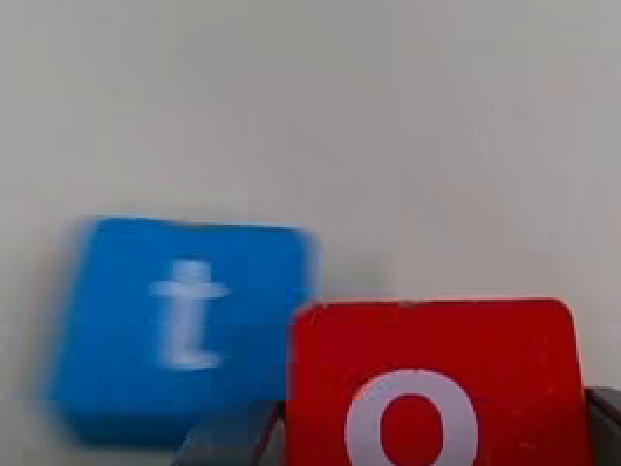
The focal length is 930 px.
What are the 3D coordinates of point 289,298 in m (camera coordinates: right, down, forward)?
(-0.003, 0.009, 0.122)

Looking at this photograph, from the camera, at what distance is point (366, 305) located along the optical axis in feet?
0.34

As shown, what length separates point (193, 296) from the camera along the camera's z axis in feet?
0.40

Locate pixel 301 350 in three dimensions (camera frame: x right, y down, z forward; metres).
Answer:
(-0.001, 0.013, 0.099)

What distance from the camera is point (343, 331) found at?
0.10 m

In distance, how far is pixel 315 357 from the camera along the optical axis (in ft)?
0.33

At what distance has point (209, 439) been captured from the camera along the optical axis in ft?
0.28

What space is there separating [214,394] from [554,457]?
0.04 m

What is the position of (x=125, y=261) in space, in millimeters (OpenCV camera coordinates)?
(-24, 4, 123)

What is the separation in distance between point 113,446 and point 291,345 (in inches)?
1.32

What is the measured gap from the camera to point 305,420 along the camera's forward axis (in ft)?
0.31

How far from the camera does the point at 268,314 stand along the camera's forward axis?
121mm

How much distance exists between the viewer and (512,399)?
95 millimetres

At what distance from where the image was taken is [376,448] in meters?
0.09
